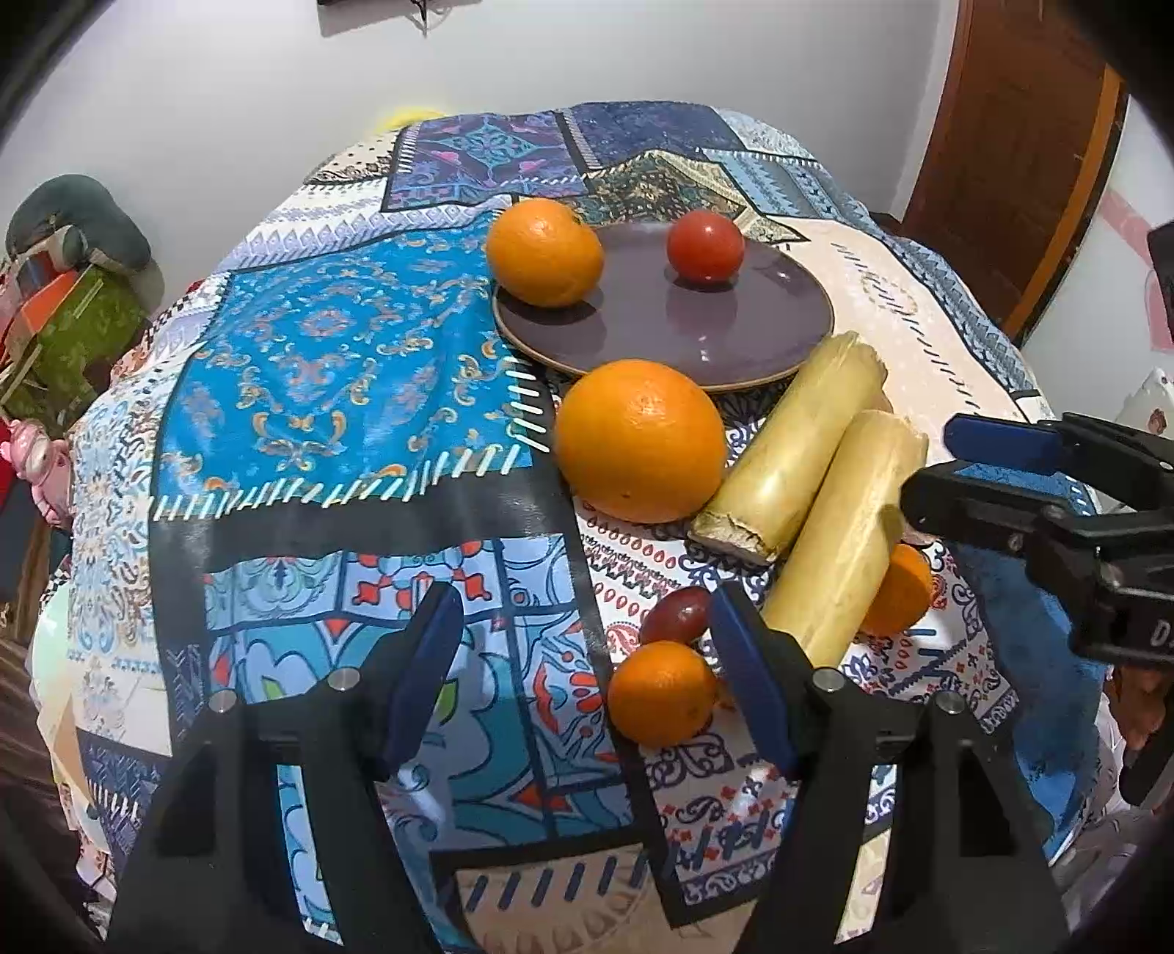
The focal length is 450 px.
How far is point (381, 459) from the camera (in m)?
0.194
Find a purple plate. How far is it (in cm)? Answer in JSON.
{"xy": [743, 332], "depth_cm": 23.3}
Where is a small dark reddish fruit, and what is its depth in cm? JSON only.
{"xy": [679, 617], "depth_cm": 14.0}
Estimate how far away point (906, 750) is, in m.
0.056
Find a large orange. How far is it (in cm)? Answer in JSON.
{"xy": [637, 432], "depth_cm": 14.2}
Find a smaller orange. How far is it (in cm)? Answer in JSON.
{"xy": [662, 693], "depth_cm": 11.5}
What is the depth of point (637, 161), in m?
0.371
